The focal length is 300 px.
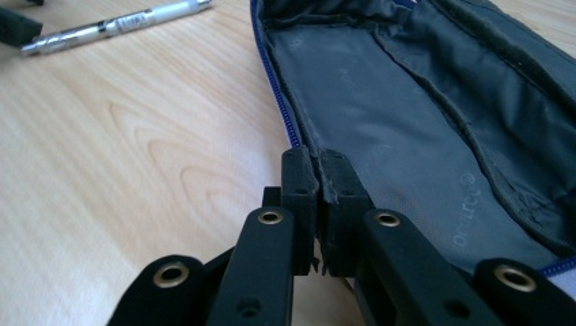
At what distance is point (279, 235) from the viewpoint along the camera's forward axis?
0.07m

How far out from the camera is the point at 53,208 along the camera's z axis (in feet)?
0.48

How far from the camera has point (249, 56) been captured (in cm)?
22.1

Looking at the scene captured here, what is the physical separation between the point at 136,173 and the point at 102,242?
0.04m

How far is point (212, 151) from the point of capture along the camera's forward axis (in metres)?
0.17

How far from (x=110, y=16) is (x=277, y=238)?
0.28 m

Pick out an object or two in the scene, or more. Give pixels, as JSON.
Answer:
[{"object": "pencil case", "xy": [408, 102]}]

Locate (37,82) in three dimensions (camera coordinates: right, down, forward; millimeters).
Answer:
(-171, -55, 201)

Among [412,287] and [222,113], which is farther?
[222,113]

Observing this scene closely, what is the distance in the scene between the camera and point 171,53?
22.2cm

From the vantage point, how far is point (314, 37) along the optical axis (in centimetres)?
22.9

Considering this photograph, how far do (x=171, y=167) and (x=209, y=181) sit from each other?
0.02 metres

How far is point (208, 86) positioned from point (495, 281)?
188 mm

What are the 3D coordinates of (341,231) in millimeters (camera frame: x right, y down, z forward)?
(14, 18, 78)

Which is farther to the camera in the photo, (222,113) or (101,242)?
(222,113)

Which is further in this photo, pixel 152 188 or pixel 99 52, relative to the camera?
pixel 99 52

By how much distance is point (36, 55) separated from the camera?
0.717ft

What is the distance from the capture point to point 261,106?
0.19 meters
